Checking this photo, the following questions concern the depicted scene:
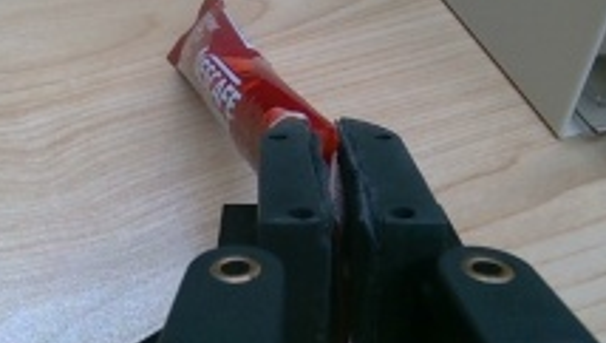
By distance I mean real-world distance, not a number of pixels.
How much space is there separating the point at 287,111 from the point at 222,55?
0.045 metres

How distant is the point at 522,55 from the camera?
217 mm

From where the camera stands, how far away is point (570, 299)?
0.580 ft

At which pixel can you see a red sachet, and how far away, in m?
[247,89], 0.148 m

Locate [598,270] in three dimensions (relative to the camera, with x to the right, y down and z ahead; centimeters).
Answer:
(8.5, 2.8, 18.4)

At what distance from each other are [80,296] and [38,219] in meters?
0.025

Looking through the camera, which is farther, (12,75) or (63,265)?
(12,75)

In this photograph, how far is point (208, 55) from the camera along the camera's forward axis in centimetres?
16.8

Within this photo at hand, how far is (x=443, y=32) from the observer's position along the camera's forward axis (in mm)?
236

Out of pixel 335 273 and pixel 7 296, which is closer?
pixel 335 273

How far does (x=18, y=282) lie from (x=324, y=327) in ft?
0.331

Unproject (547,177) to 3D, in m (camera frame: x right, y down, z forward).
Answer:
(0.078, 0.002, 0.202)

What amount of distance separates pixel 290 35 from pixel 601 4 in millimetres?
99

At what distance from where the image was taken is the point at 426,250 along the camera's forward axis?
8.0cm

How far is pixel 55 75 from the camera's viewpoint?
0.620 ft

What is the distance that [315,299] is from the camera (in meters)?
0.080

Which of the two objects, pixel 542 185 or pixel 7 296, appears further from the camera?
pixel 542 185

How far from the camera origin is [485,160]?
0.202m
